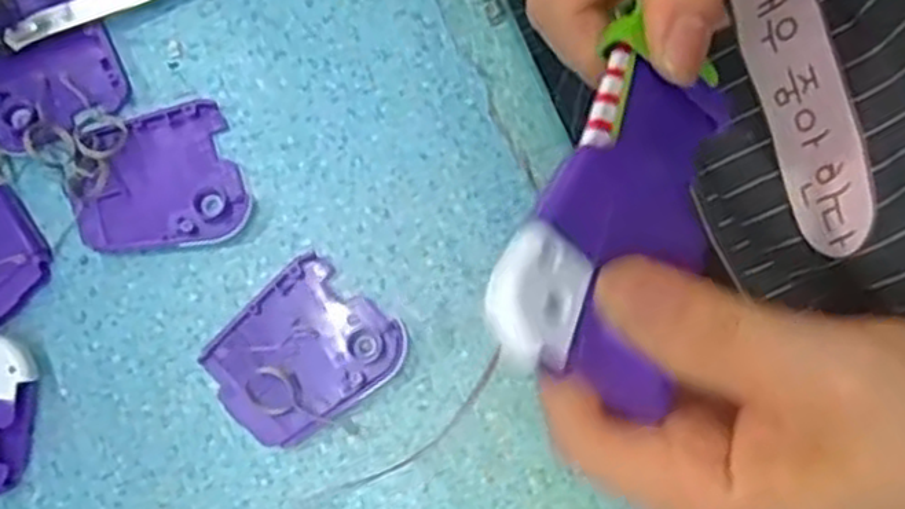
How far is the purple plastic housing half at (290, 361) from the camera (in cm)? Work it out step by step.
Edge pixels: (364, 297), (238, 423)
True size ≈ 6.3 cm
Size in pixels = √((364 − 238)² + (423 − 297)²) = 178 px
Focal length ≈ 930 px
Depth = focal length × true size ÷ size in pixels = 930 × 6.3 ÷ 178 = 32.9 cm
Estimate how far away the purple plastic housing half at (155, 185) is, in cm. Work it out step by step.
Edge pixels: (80, 211), (251, 211)
True size ≈ 6.2 cm
Size in pixels = 251 − 80 = 171 px
Depth = focal length × true size ÷ size in pixels = 930 × 6.2 ÷ 171 = 33.7 cm
